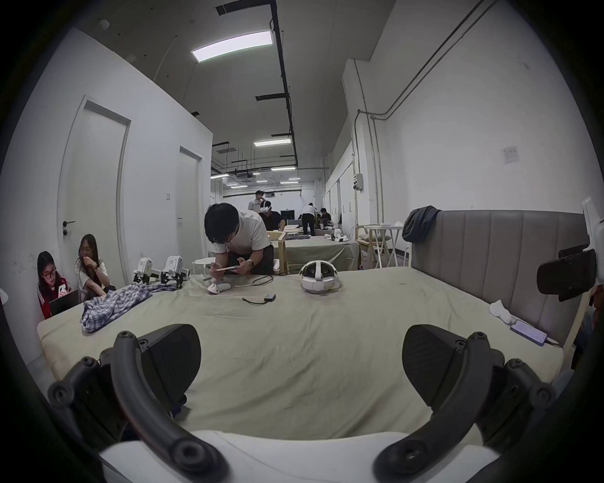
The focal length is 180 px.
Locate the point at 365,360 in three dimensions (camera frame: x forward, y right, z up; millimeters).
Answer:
(356, 154, -288)

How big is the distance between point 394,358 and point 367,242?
2372 mm

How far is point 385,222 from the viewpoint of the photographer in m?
3.66

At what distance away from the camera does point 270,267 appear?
4.220 ft

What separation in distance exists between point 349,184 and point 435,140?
10.515 feet

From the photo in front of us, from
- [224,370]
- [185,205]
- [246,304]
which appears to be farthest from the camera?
[185,205]

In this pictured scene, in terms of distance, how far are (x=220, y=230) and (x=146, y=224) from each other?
6.273 ft

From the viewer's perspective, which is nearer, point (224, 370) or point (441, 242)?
point (224, 370)

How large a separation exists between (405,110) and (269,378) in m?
4.12

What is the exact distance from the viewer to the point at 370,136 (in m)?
3.47

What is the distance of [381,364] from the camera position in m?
0.33

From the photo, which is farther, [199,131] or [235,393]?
[199,131]

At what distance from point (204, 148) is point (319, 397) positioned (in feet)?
14.24

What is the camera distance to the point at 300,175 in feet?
24.51

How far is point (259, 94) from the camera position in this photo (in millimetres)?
4441

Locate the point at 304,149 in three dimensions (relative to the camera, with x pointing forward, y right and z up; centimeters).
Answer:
(753.0, 7.9, 425.4)

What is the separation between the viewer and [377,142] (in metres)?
3.47

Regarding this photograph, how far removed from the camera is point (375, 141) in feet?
11.39

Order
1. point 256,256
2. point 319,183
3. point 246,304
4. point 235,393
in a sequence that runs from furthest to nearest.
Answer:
point 319,183, point 256,256, point 246,304, point 235,393

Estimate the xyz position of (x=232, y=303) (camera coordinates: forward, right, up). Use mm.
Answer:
(705, -301, -266)

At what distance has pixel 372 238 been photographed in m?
2.54

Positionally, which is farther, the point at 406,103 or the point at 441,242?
the point at 406,103

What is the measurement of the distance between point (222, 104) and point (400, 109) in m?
5.53
